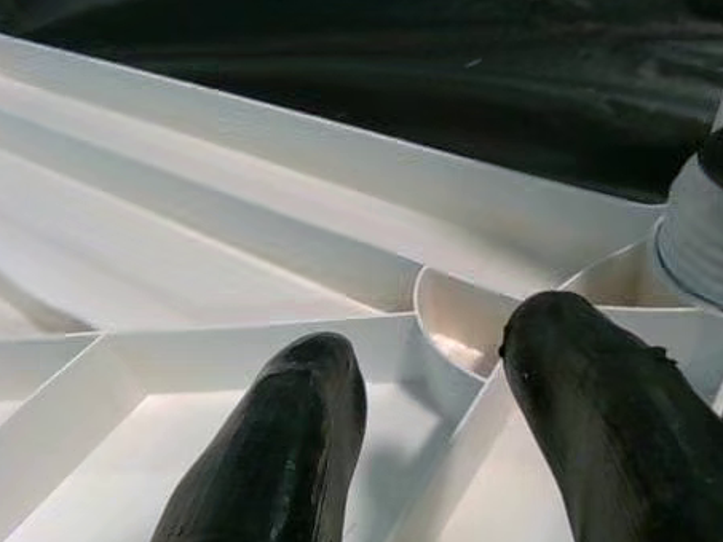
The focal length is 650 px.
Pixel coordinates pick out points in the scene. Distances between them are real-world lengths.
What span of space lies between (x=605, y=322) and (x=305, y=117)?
188 mm

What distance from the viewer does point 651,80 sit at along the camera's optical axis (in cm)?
27.4

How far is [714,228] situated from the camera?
16.0 centimetres

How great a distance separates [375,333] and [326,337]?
8.7 centimetres

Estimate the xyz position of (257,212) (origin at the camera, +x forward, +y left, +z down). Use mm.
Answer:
(233, 37, -21)

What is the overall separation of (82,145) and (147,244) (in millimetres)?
63

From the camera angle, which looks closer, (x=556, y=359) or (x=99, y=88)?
(x=556, y=359)

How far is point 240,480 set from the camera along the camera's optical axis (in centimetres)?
6.4

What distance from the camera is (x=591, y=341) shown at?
8.1 centimetres

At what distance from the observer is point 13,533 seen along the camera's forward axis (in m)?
0.17

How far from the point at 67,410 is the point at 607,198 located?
170 mm

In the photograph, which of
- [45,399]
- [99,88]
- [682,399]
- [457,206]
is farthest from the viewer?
[99,88]

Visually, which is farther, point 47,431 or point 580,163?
point 580,163

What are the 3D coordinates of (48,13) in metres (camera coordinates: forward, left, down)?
(0.408, 0.198, -0.163)

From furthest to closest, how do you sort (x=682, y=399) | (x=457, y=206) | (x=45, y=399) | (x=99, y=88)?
(x=99, y=88) > (x=457, y=206) > (x=45, y=399) > (x=682, y=399)

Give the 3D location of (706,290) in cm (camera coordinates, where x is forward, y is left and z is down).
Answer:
(16.7, -9.1, 0.5)

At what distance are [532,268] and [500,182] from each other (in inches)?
1.24

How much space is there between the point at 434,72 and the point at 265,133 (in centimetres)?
8.9

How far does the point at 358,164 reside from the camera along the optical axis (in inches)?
9.80

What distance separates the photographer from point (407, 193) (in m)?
0.24

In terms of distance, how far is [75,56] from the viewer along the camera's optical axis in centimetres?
31.7

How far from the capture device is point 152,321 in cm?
22.3

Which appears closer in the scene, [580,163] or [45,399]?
[45,399]
